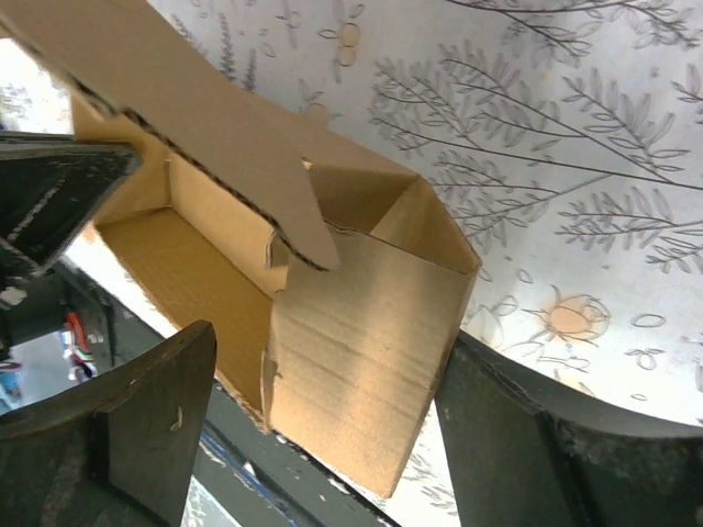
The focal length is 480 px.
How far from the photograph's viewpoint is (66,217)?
0.238 metres

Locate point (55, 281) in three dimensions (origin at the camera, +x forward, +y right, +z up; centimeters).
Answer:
(45.8, -29.8, -1.8)

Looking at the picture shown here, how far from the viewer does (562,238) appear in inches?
6.42

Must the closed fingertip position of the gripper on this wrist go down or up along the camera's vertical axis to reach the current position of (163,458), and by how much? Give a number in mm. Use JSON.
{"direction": "down", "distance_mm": 20}

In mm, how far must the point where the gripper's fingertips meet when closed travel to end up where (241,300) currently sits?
93

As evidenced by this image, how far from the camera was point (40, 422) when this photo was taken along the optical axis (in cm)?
6.6

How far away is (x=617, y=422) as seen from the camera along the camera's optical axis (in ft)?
0.224

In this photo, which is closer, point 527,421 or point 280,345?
point 527,421

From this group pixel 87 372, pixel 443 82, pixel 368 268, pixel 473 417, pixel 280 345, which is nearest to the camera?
pixel 473 417

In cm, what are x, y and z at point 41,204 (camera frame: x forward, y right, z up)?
(22.3, -15.2, 2.9)

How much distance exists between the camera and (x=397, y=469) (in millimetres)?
137

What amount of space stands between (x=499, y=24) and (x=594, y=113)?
0.138 feet

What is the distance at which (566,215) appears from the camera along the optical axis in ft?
0.526

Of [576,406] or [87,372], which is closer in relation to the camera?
[576,406]

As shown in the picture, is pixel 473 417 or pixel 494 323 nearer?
pixel 473 417

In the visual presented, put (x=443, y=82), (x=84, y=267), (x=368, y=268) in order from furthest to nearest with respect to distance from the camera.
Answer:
1. (x=84, y=267)
2. (x=443, y=82)
3. (x=368, y=268)

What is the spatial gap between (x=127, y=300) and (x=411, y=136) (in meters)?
0.309

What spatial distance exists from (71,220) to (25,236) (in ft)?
0.077

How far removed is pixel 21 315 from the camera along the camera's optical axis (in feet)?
1.403

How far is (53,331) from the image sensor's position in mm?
464

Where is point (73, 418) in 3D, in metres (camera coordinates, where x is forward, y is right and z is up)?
(0.067, -0.041, -0.023)

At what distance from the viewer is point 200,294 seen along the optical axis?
0.229 metres

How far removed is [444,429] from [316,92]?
15.1cm

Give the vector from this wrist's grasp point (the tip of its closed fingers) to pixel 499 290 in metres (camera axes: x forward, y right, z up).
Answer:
(0.033, 0.065, 0.010)

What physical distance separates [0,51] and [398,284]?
50.4 cm

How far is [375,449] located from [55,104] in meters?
0.399

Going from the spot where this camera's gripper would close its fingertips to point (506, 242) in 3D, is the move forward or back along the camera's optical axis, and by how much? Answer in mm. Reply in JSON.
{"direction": "forward", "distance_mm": 27}
